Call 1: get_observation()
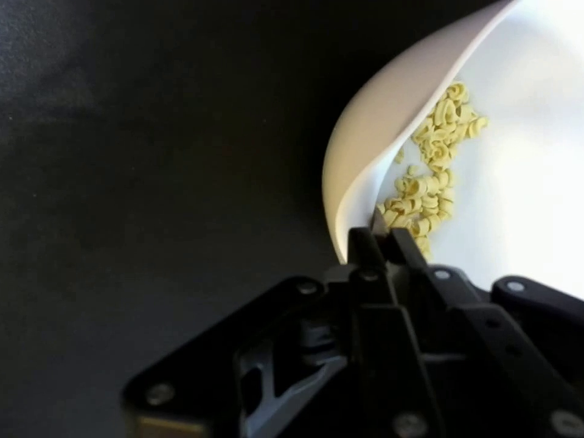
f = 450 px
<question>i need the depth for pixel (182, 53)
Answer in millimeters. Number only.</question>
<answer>283</answer>
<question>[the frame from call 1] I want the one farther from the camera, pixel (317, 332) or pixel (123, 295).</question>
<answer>pixel (123, 295)</answer>
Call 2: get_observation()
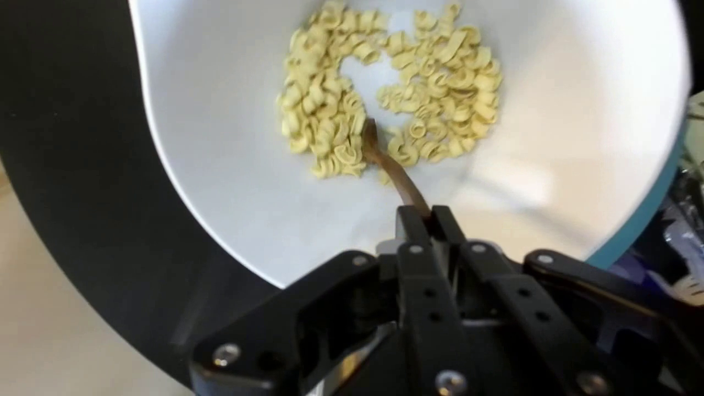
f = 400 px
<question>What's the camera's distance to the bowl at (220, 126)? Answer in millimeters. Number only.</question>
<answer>283</answer>
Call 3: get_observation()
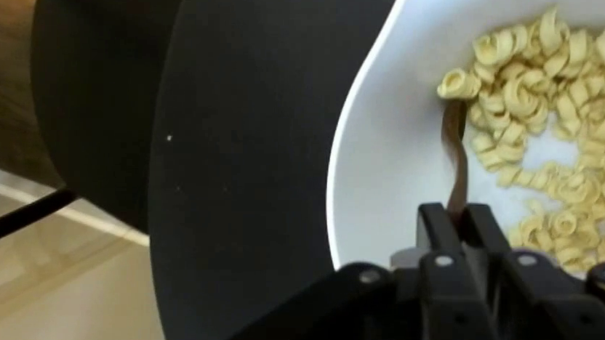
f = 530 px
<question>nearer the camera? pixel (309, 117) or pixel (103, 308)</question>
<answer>pixel (309, 117)</answer>
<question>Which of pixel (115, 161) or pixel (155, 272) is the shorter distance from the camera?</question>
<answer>pixel (155, 272)</answer>
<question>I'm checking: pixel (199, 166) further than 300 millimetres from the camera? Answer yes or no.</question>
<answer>Yes.</answer>
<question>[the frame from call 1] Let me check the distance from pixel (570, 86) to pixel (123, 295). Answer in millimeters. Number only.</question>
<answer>357</answer>
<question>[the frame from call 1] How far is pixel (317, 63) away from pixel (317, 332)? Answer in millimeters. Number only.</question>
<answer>259</answer>
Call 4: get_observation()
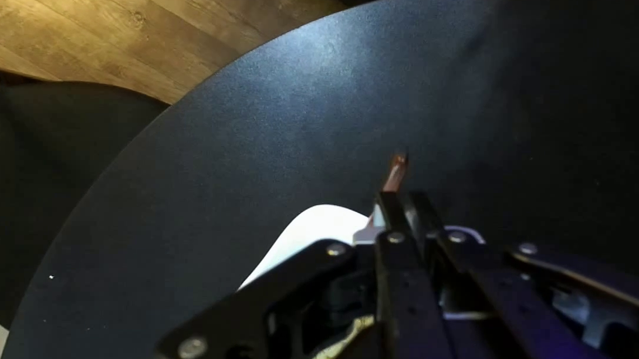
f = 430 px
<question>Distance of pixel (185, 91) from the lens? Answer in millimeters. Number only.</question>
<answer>1179</answer>
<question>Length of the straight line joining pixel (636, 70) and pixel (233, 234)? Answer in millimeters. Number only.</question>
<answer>415</answer>
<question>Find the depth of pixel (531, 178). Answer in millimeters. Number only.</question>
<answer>408</answer>
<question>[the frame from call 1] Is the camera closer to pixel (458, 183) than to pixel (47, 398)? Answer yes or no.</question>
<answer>No.</answer>
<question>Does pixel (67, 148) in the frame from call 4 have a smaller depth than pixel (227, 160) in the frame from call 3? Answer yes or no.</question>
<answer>No.</answer>
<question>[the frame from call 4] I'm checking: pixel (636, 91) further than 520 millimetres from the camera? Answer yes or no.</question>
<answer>No.</answer>
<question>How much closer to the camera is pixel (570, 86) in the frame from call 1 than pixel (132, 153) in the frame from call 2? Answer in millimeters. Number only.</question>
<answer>88</answer>
